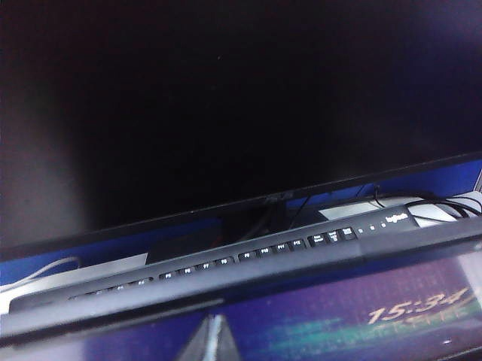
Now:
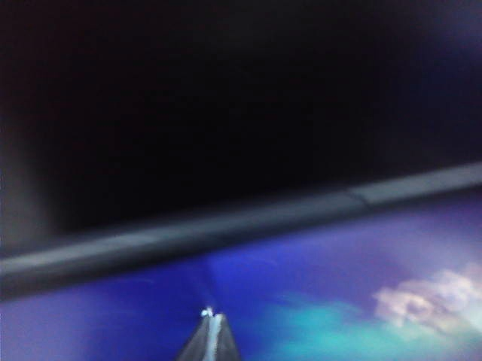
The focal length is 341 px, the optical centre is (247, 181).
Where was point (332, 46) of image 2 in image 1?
[312, 49]
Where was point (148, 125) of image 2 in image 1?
[172, 107]
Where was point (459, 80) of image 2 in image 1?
[425, 76]
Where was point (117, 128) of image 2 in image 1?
[150, 109]
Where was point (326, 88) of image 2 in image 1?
[309, 82]
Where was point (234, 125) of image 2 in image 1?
[236, 109]
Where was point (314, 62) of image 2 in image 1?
[298, 62]
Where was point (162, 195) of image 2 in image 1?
[181, 162]
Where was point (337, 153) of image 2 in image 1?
[321, 135]
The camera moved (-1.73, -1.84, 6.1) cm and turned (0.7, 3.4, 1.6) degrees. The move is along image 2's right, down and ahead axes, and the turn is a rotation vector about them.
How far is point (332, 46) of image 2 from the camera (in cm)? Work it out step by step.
Same point in image 1: (312, 49)
Lens distortion: small
Corrected for the turn = (312, 49) rotated by (-0.7, -3.4, -1.6) degrees = (287, 53)
Disparity in x = 287 - 332 = -45 px
Pixels from centre = 287 - 247 = 40 px
Depth = (focal length × move right - pixels from centre × move ahead) / disparity = (341 × (-1.73) - 40 × 6.1) / (-45) = (-589.93 - 244) / (-45) = -833.93 / (-45) = 18.5 cm
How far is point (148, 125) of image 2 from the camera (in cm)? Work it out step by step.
Same point in image 1: (172, 107)
Lens distortion: small
Corrected for the turn = (172, 107) rotated by (-0.7, -3.4, -1.6) degrees = (149, 113)
Disparity in y = 113 - 125 = -12 px
Pixels from centre = 113 - 181 = -68 px
Depth = (focal length × move down - pixels from centre × move ahead) / disparity = (341 × (-1.84) - (-68) × 6.1) / (-12) = (-627.44 - (-414.8)) / (-12) = -212.64 / (-12) = 17.7 cm
